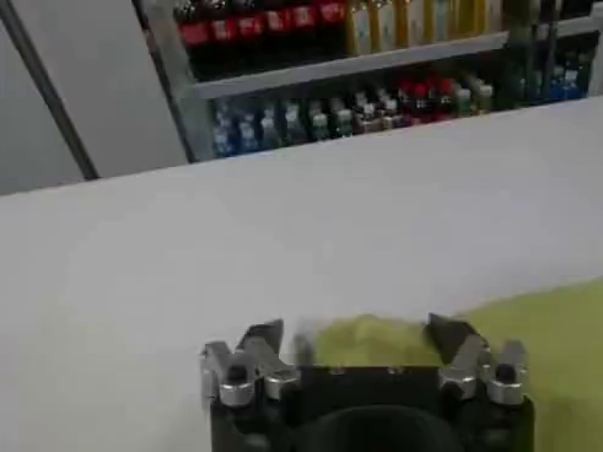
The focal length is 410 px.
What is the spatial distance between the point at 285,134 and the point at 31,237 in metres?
0.865

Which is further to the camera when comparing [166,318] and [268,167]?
[268,167]

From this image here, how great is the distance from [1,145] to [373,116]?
1590 mm

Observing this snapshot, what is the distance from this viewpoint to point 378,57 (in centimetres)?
107.5

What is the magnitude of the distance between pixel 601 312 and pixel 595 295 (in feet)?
0.045

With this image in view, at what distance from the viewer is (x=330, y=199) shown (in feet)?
1.248

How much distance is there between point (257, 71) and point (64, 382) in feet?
3.224

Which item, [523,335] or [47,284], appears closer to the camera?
[523,335]

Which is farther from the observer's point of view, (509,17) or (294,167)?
(509,17)

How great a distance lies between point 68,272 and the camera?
357 mm

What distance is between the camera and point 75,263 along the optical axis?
367 mm

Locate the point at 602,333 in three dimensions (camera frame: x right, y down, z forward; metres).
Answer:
(0.164, 0.059, 0.206)

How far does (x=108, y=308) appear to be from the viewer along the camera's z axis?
0.306 m

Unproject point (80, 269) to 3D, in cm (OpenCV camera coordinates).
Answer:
(-18.6, 3.7, 35.7)

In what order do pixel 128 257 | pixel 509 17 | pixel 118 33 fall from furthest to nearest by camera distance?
pixel 118 33 → pixel 509 17 → pixel 128 257

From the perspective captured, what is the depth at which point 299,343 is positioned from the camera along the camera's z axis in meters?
0.244

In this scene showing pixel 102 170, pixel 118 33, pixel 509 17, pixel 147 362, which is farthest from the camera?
pixel 102 170

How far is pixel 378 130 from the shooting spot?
1.190 m

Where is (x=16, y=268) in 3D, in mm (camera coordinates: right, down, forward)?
(-251, 38, 377)

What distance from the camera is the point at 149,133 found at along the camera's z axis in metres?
1.802

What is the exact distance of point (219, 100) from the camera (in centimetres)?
138.8

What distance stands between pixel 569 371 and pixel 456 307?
0.223ft

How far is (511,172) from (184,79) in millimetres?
976
